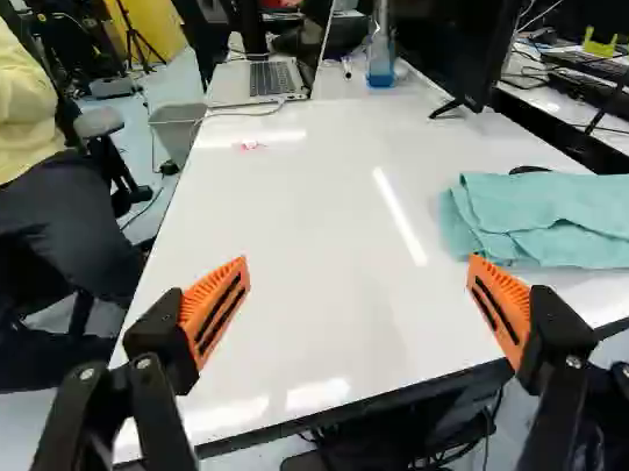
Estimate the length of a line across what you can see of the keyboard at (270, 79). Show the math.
Real size ≈ 10.3 cm
Edges: (250, 79), (291, 79)
Apparent size = 291 - 250 = 41 px
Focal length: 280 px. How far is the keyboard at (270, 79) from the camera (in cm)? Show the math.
Depth = focal length * real size / apparent size = 280 * 10.3 / 41 = 70.3 cm
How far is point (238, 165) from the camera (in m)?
0.422
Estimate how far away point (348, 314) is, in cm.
23.4
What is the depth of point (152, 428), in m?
0.084
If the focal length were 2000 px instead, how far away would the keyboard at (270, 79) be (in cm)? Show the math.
Depth = focal length * real size / apparent size = 2000 * 10.3 / 41 = 502.4 cm
